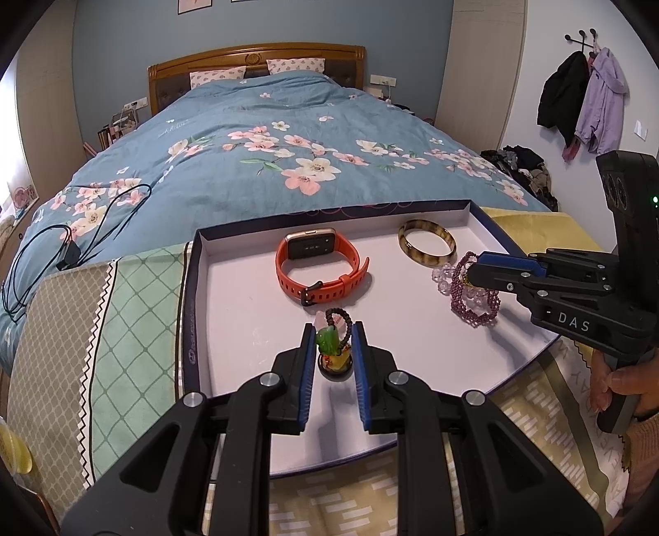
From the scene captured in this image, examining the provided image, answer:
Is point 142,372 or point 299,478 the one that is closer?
point 299,478

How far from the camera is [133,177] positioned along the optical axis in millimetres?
570

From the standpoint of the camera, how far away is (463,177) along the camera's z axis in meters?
0.609

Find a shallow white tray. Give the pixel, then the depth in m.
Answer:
(247, 313), 0.175 m

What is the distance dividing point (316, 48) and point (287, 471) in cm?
227.1

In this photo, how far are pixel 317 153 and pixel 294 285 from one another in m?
0.474

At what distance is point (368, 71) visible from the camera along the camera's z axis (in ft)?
5.709

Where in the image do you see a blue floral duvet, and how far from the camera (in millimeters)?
(268, 157), 475 millimeters

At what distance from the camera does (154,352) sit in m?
0.143

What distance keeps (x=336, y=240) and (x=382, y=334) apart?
8.6cm

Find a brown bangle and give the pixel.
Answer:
(426,245)

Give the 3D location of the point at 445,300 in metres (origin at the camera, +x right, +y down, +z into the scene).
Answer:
(0.095, 0.029, 0.196)

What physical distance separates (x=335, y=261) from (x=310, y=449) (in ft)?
0.489

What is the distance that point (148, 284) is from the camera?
183 mm

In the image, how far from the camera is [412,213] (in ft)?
0.832

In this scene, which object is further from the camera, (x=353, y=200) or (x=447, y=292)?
(x=353, y=200)

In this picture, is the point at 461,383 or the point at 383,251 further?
the point at 383,251

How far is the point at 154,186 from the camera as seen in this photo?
1.446 feet

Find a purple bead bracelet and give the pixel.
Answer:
(474, 305)

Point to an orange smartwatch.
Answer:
(317, 264)

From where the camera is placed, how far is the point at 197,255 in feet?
0.598

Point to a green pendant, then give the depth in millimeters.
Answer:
[328, 340], 118 millimeters

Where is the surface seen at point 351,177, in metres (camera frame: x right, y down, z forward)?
(0.039, -0.177, 0.487)
